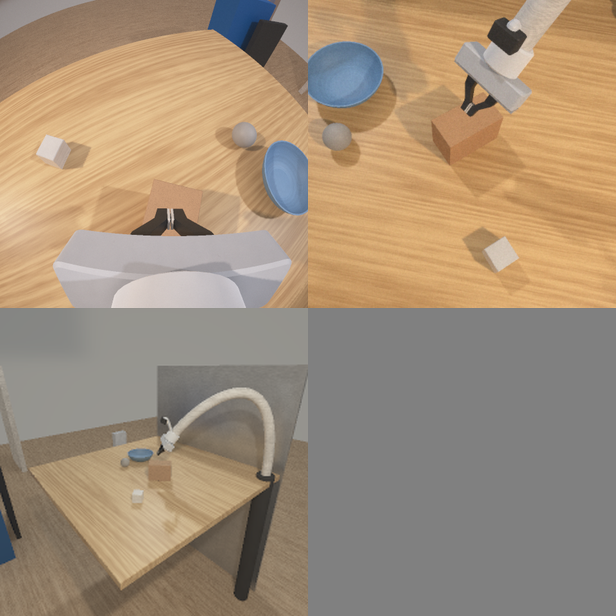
the block at (53,151) camera range = 275mm
pixel (208,167) depth from viewpoint = 330mm
d_depth(pixel (77,33), the bowl at (288,178)) = 1771mm
line length pixel (269,172) to the bowl at (288,178) = 63mm
viewer distance to pixel (182,130) = 362mm
